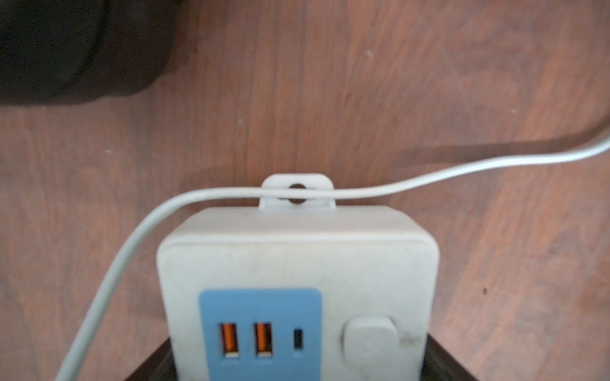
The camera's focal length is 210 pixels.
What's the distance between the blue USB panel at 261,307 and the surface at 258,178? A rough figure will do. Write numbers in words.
forty millimetres
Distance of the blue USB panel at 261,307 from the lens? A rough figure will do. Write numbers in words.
sixty-two millimetres
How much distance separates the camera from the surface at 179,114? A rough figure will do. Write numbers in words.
seventy-four millimetres
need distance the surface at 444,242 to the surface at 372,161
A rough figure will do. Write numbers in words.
forty-seven millimetres
